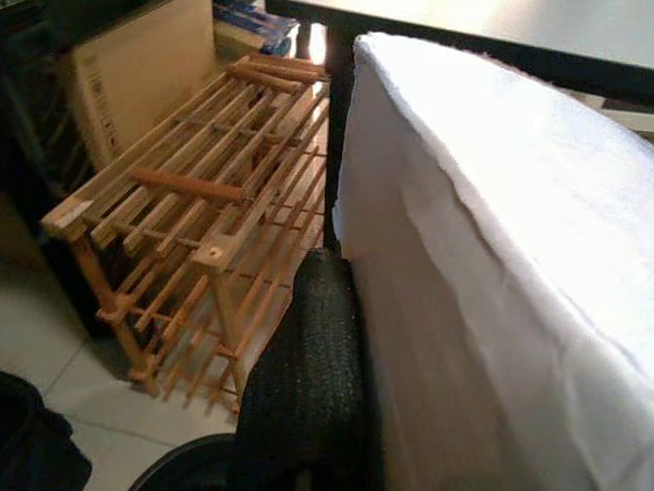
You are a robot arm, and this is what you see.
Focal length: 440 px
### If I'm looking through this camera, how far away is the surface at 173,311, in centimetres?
74.3 cm from the camera.

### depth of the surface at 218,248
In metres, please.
About 0.488 m from the camera.

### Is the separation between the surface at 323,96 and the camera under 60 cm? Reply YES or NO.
NO

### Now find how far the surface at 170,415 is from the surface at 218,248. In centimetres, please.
~45.6 cm

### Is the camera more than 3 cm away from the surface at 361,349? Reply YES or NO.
YES

